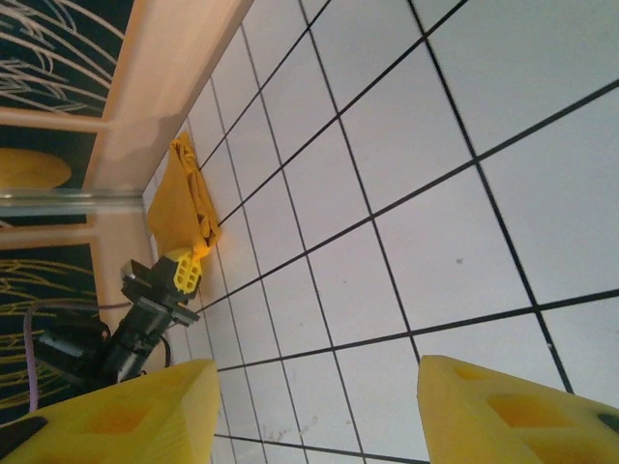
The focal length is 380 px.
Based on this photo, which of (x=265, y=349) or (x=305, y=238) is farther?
(x=265, y=349)

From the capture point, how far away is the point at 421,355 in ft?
0.971

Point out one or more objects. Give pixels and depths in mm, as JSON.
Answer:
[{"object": "shirt", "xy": [178, 203], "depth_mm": 610}]

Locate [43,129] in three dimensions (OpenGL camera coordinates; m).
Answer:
(-0.416, 0.167, -0.591)

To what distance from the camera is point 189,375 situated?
0.079m

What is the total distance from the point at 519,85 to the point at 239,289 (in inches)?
15.94

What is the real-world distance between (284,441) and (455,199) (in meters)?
0.360

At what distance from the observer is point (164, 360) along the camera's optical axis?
2.579 ft

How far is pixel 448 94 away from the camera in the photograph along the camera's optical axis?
262 millimetres

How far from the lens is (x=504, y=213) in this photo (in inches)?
9.41

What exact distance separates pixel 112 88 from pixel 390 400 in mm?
547

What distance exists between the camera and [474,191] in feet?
0.831

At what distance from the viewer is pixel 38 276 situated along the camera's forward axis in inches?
28.79

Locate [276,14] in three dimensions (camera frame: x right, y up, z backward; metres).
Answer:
(-0.036, 0.239, -0.408)

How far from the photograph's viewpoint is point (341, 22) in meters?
0.335

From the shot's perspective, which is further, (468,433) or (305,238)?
(305,238)

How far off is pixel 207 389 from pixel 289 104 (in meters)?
0.361

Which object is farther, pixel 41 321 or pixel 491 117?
pixel 41 321
